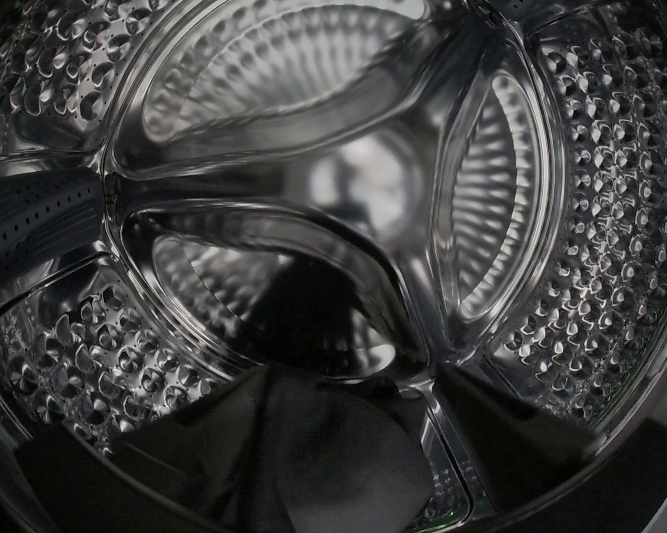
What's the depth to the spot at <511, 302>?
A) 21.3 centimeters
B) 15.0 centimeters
A
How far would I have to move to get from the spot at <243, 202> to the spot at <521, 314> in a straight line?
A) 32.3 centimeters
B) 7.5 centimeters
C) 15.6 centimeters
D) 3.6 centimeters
A
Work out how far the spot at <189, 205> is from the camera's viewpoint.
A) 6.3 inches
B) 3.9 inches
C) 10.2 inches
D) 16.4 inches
A
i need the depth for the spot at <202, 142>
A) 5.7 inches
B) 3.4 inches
A
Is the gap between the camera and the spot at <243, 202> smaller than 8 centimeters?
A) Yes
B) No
B
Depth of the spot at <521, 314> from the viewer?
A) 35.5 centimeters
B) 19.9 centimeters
B
